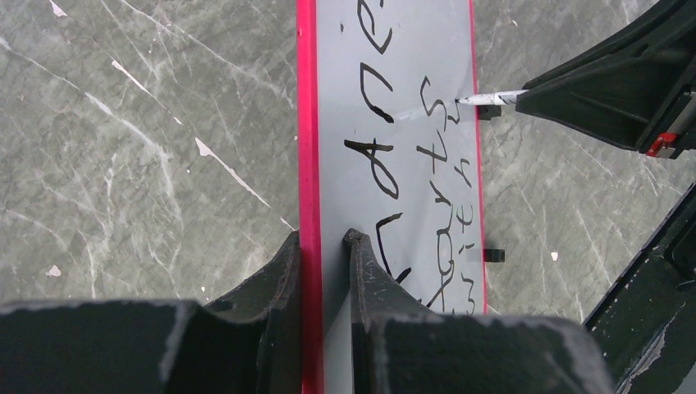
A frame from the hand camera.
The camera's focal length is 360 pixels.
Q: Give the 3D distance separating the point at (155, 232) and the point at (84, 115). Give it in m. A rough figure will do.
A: 0.13m.
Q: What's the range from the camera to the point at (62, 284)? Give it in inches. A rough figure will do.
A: 13in.
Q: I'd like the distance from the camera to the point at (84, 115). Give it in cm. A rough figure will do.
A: 34cm.
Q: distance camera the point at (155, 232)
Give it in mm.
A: 340mm.
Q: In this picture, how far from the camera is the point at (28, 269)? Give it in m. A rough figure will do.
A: 0.33m.
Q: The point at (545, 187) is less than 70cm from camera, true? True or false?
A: True.
